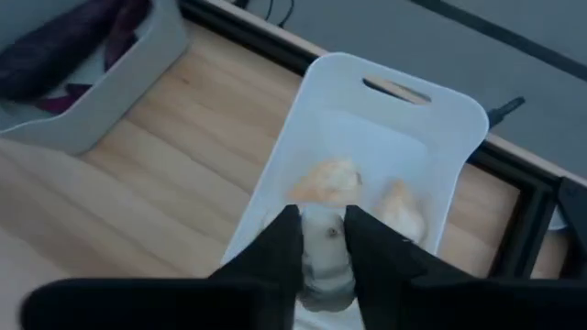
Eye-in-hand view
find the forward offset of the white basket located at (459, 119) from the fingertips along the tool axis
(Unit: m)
~0.132 m.
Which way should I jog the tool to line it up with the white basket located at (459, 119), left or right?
Right.
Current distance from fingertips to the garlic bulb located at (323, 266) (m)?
~0.021 m.
